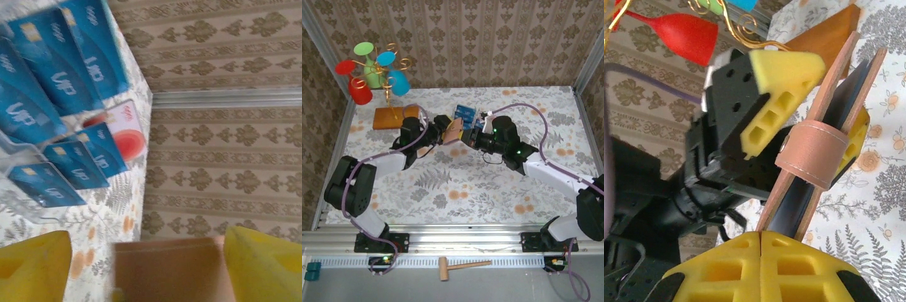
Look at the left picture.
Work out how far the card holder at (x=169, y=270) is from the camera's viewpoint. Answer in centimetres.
9.3 cm

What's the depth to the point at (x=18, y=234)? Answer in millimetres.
247 mm

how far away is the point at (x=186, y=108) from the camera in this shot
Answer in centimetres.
81.7 cm

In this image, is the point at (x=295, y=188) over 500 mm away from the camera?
yes

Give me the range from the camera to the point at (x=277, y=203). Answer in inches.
26.9 in

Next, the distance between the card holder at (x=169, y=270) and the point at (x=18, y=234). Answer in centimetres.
21.5 cm

